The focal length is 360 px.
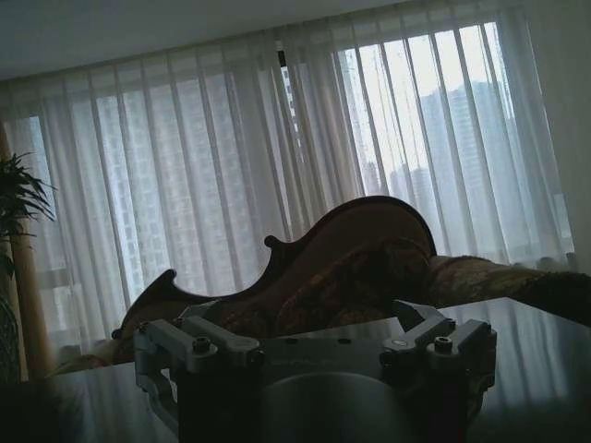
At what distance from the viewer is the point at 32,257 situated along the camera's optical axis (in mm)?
2401

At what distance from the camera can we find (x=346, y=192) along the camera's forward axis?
7.942 ft

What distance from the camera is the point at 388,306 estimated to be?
1458mm

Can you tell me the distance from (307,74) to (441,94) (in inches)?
36.09

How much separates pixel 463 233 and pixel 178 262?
189.8 centimetres

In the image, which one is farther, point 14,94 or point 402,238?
point 14,94

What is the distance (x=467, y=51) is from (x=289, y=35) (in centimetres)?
120.9

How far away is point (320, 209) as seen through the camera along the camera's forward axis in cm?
240.6

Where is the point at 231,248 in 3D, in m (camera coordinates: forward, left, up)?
(2.402, 0.404, -0.166)

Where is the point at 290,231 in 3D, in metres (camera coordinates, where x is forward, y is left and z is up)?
(2.405, 0.011, -0.049)

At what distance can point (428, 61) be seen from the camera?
2.422 metres

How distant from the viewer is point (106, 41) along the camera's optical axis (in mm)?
2057

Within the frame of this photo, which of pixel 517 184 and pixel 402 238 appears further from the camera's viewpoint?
pixel 517 184

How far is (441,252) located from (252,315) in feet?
4.642

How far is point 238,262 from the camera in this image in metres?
2.399

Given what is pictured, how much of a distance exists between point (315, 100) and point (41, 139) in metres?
1.900

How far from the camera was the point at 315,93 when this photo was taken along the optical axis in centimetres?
244.0

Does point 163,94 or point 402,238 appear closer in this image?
point 402,238

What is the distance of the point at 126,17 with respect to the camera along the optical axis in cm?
187.7

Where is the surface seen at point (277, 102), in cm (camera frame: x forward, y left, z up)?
(242.5, 9.9, 81.4)

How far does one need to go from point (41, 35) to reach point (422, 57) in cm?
227.2
